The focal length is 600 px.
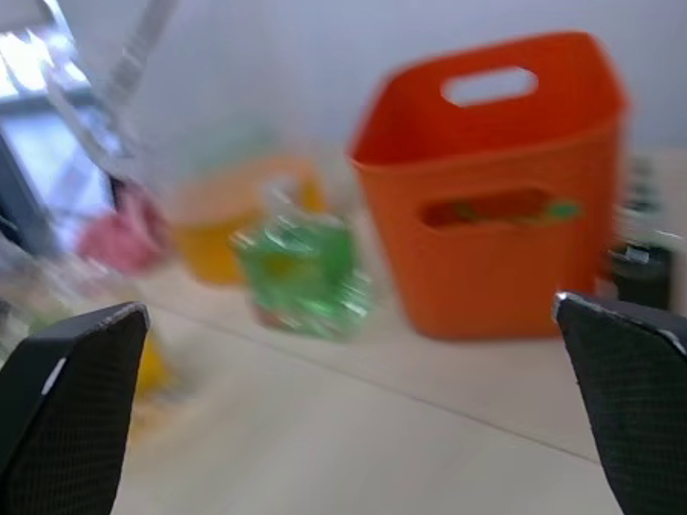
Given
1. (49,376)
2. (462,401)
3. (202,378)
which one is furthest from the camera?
(202,378)

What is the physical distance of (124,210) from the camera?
70.9 centimetres

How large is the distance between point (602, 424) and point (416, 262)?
0.328m

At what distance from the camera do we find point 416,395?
0.414 metres

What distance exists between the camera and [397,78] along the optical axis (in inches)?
22.25

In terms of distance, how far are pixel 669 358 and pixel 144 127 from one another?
544 millimetres

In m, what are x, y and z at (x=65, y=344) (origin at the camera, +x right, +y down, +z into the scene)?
(-0.033, 0.010, 0.069)

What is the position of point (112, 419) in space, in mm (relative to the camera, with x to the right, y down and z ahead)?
(-32, 22, 79)

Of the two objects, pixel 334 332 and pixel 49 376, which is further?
pixel 334 332

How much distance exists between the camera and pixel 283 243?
0.473m

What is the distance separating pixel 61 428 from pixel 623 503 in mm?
75

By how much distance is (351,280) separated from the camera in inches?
19.63

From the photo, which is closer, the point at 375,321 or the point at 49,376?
the point at 49,376

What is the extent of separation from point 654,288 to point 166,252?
51.3 centimetres

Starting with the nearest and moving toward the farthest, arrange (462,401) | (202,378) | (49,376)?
(49,376)
(462,401)
(202,378)

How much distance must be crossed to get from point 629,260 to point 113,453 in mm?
328

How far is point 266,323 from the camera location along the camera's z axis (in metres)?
0.522

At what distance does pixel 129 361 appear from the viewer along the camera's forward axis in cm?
9.0

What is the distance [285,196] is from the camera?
465 millimetres

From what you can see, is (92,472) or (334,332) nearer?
(92,472)

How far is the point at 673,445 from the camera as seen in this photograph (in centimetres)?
7.4

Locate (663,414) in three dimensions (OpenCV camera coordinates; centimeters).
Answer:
(3.9, 1.9, 7.6)

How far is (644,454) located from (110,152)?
57.8 centimetres
